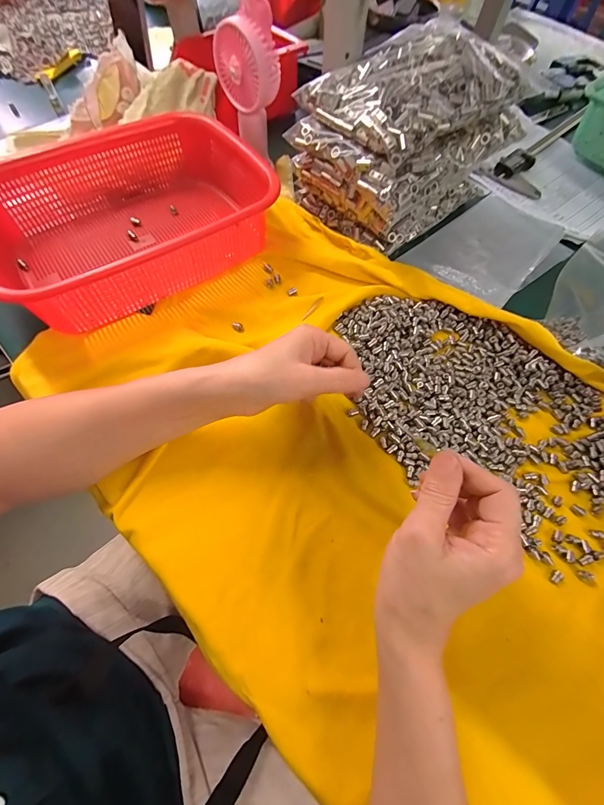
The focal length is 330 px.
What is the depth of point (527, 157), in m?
0.488
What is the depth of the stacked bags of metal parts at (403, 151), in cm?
38.0
